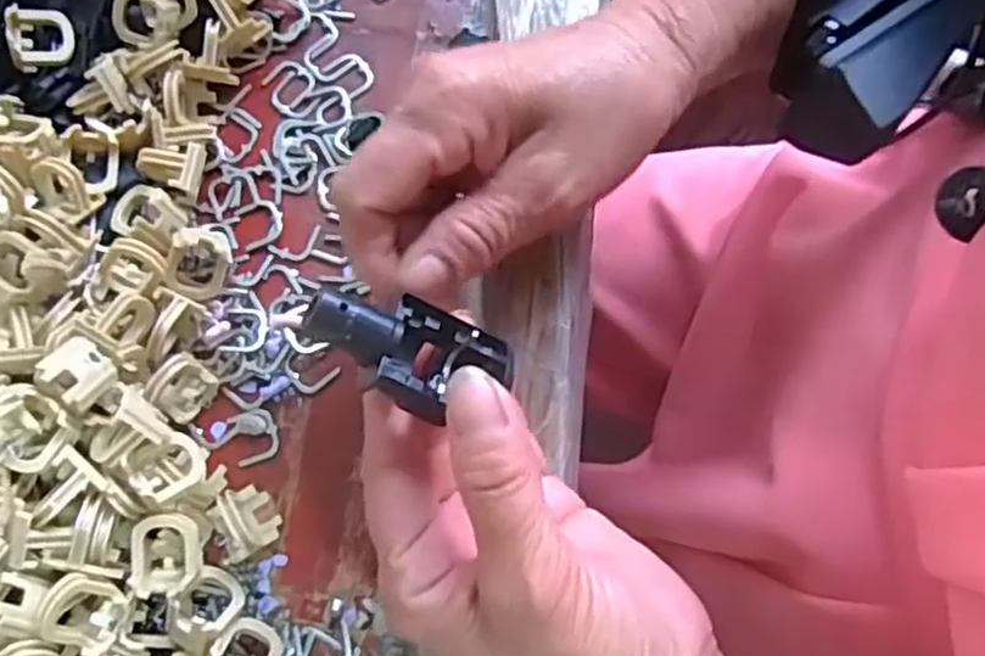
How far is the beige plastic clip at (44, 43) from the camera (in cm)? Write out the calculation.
Edge pixels: (5, 39), (75, 39)
True span ≈ 2.7 cm
Span in pixels = 75 - 5 = 70 px
Focal length ≈ 830 px
Depth = focal length × true span / span in pixels = 830 × 2.7 / 70 = 32.0 cm
